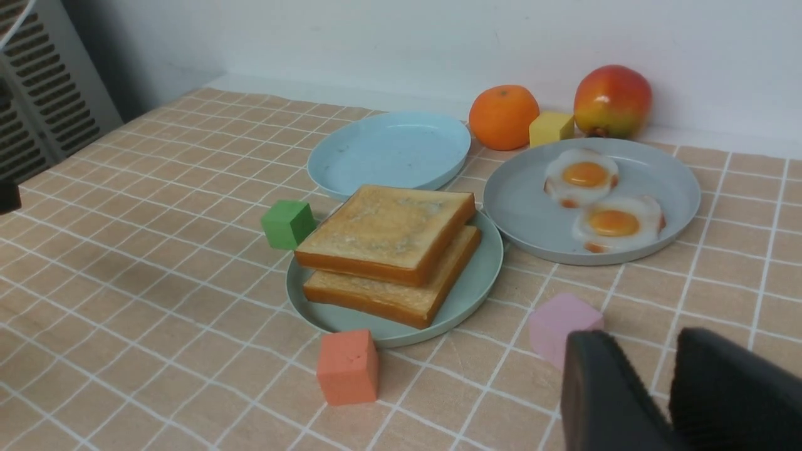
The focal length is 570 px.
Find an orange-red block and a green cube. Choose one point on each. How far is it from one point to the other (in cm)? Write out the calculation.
Orange-red block: pixel (349, 357), depth ≈ 38.1 cm
Green cube: pixel (288, 220), depth ≈ 52.8 cm
Gap in the image plane ≈ 12.1 cm
Depth gap = 52.8 - 38.1 = 14.7 cm
Straight-line distance = √(gap in the image plane² + depth gap²) = √(12.1² + 14.7²) = 19.0 cm
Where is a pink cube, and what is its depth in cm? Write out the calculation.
Location: (564, 315)
Opposite edges: (536, 352), (584, 302)
Size in pixels = √((584 - 536)² + (352 - 302)²) = 69 px
Actual size ≈ 4.8 cm
Distance from the camera = focal length × actual size / size in pixels = 570 × 4.8 / 69 = 39.7 cm
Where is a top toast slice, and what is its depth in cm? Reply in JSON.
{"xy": [380, 242], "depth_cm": 45.5}
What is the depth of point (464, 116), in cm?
70.4
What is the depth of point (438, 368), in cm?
40.4
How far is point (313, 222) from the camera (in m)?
0.56
